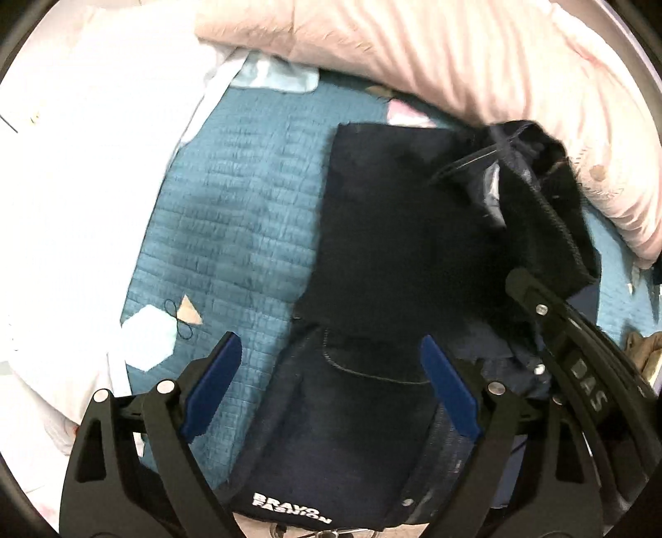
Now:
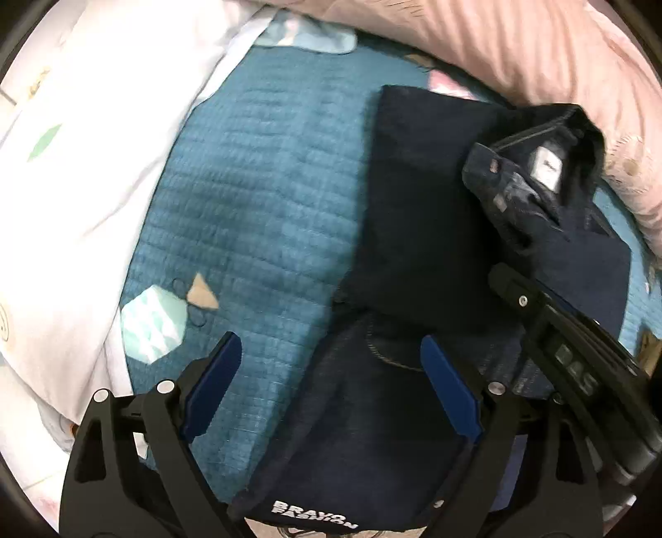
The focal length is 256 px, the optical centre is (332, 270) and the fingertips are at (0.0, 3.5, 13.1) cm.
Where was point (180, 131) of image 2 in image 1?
[167, 172]
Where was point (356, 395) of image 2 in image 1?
[314, 396]
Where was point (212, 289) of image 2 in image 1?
[196, 308]
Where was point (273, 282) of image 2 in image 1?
[245, 303]
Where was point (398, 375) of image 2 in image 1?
[349, 379]
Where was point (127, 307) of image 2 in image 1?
[127, 322]
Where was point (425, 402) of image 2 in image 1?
[378, 404]
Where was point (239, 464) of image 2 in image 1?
[222, 458]
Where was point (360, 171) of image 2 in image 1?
[317, 205]
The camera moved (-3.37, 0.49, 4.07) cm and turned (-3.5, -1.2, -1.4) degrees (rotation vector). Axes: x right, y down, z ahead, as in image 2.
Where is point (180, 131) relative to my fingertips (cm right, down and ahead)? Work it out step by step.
Same point in image 1: (167, 172)
Lens distortion: too large to triangulate
Estimated depth ≈ 20.2 cm
Right of the camera ≈ -15.8 cm
Down from the camera ≈ -14.5 cm
Offset = (right, down, depth) − fingertips = (-15.8, -14.5, 20.2) − (0.0, 3.5, 13.1) = (-15.8, -18.0, 7.1) cm
Between the fingers? no
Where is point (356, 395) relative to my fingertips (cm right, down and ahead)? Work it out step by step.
Same point in image 1: (314, 396)
Lens distortion: too large to triangulate
Estimated depth ≈ 19.4 cm
Right of the camera ≈ 2.0 cm
Down from the camera ≈ 10.3 cm
Offset = (right, down, depth) − fingertips = (2.0, 10.3, 19.4) − (0.0, 3.5, 13.1) = (2.0, 6.8, 6.3) cm
Between the fingers? no
